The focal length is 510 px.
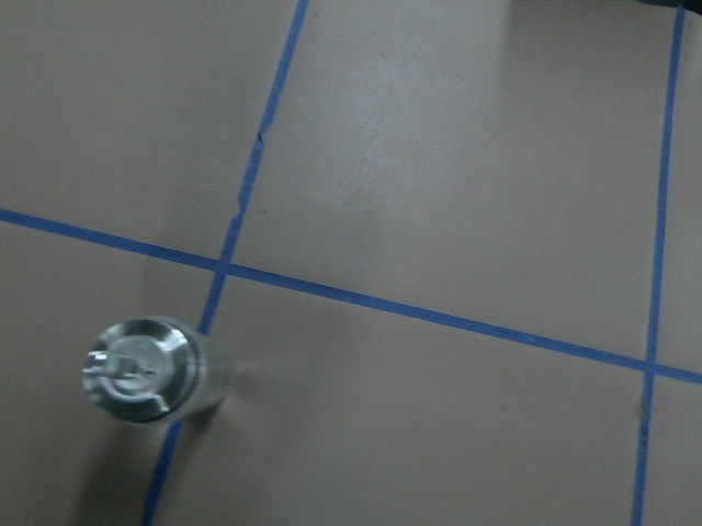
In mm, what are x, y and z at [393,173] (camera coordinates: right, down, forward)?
(38, -82, 477)

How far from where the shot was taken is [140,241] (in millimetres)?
429

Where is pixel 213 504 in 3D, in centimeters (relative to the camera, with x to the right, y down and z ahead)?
(-10.8, 19.0, 39.4)

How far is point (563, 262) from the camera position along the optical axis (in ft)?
1.589

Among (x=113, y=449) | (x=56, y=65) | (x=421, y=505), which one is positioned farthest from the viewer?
(x=56, y=65)

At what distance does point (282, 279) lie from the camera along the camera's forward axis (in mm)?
440

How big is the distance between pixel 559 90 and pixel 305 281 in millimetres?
332

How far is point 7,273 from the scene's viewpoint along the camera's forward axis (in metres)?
0.407

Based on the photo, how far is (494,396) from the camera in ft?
1.465

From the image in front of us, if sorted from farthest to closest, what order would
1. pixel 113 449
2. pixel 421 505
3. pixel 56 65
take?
pixel 56 65 > pixel 421 505 > pixel 113 449

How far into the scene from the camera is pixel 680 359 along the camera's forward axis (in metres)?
0.481

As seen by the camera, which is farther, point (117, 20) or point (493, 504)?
point (117, 20)

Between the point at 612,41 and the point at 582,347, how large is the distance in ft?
1.106

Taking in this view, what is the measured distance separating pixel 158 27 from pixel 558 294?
1.476ft

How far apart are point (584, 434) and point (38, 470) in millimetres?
449

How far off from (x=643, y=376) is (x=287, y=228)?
1.170 ft

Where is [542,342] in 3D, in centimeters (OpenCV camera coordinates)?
(17.4, 7.4, 46.4)

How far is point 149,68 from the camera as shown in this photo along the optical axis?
46.3cm

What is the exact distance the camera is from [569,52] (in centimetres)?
53.8

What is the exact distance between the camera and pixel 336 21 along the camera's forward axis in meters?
0.503

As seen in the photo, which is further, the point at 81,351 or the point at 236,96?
the point at 236,96

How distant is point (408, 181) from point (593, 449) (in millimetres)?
293
